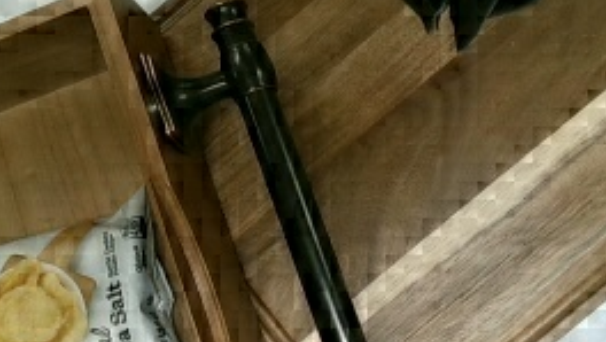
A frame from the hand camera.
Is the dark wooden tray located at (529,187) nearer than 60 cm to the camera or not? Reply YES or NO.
YES
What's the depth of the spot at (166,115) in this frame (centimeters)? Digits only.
36.5
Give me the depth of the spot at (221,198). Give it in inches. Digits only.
17.4
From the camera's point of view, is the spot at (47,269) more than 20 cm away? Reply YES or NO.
YES
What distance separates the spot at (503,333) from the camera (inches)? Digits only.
16.1
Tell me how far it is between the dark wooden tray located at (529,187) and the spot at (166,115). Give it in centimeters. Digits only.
21.5
